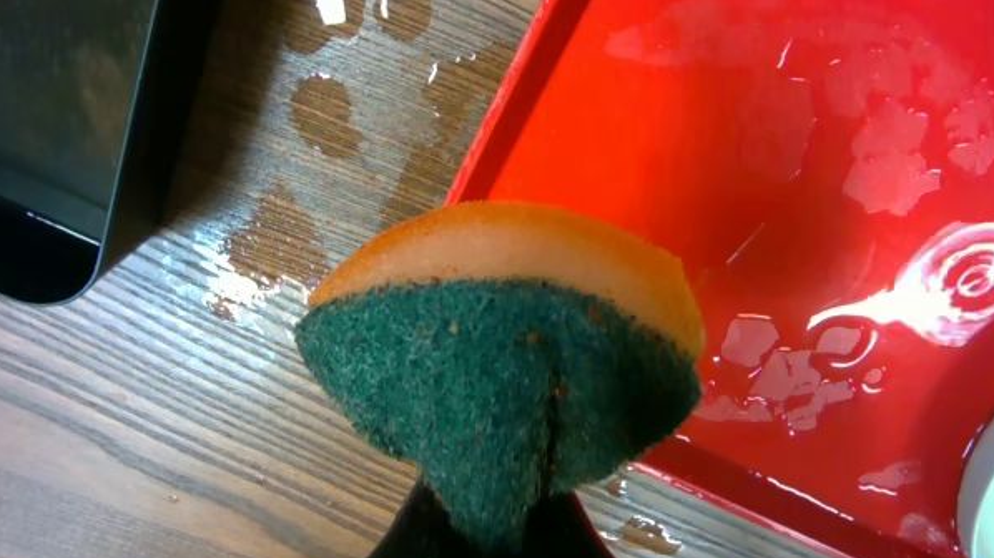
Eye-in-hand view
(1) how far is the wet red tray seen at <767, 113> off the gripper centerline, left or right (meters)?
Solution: 0.091 meters right, more or less.
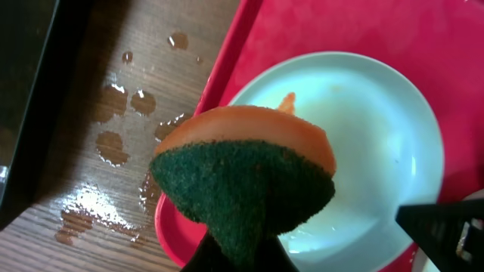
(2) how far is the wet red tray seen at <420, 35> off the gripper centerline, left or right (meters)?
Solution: 0.142 meters right, more or less.
